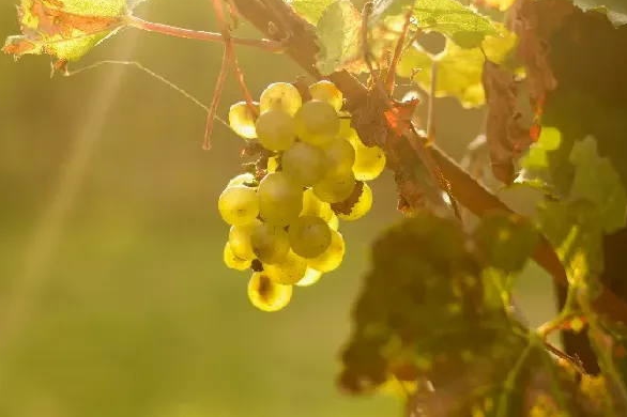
[INFO] 3D dist the red-tinged stem at <202, 34> to the grape bunch at <295, 189>: 0.063 meters
[INFO] the red-tinged stem at <202, 34> longest dimension: 0.053 meters
[INFO] width (the green grape at <279, 199>): 0.014 meters
[INFO] the grape bunch distance from viewpoint: 0.382 meters
[INFO] the grape bunch longest dimension: 0.077 meters
